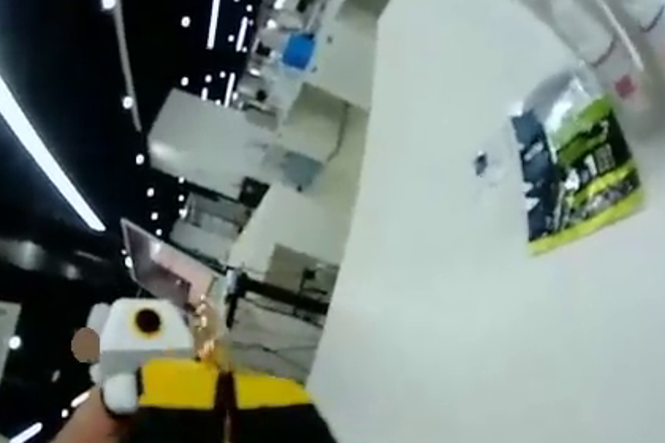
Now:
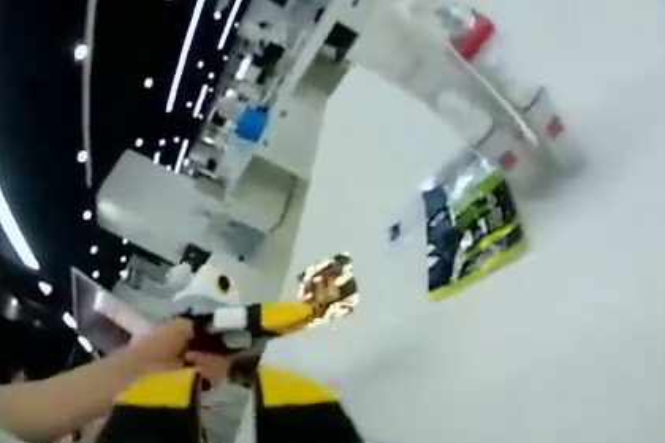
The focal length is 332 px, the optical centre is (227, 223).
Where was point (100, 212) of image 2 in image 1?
[153, 154]
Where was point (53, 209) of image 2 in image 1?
[104, 159]
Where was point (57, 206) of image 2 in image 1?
[108, 155]
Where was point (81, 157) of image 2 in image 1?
[126, 103]
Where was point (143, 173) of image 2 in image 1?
[192, 110]
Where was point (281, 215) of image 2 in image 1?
[336, 143]
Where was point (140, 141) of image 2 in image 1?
[185, 80]
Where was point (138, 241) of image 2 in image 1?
[194, 179]
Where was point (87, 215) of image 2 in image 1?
[140, 159]
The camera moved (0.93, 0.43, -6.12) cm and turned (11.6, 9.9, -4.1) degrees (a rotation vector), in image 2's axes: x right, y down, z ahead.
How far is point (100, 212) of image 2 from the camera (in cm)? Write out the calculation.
Same point in image 1: (153, 154)
Lens distortion: small
Corrected for the turn = (153, 154) rotated by (-11.6, -9.9, 4.1) degrees = (95, 213)
Shift in x = 95 − 100 = -5 px, too small to triangulate
Depth ≈ 483.1 cm
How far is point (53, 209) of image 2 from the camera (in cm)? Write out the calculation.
Same point in image 1: (104, 159)
Lens distortion: too large to triangulate
Depth ≈ 408.1 cm
